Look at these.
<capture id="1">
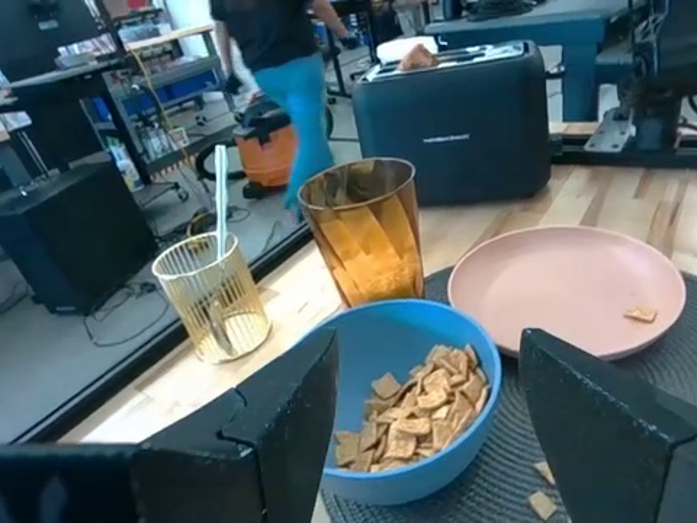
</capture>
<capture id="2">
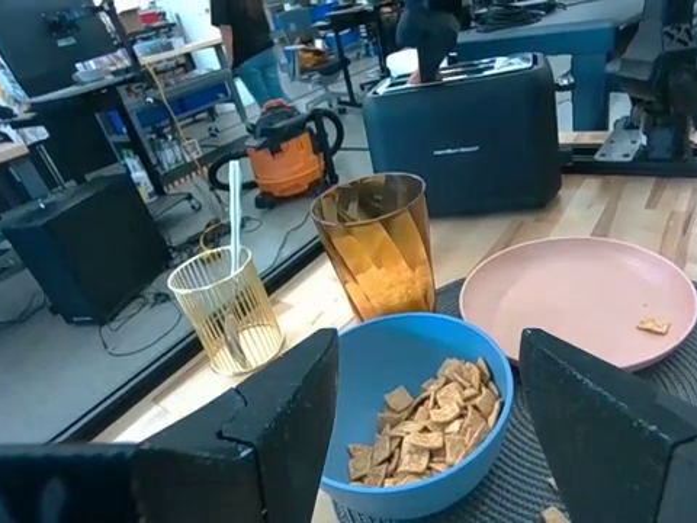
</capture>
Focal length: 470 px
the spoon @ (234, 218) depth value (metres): 0.5
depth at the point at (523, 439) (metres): 0.3
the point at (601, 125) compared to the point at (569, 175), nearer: point at (569, 175)
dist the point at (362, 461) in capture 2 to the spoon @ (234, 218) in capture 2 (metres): 0.3
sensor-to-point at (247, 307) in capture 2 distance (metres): 0.5
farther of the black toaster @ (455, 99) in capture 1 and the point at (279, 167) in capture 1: point at (279, 167) in capture 1
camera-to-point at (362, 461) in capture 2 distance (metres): 0.3
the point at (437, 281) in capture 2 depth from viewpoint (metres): 0.5
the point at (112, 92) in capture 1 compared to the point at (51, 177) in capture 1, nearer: point at (51, 177) in capture 1
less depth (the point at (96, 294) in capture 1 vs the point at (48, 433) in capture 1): point at (48, 433) in capture 1
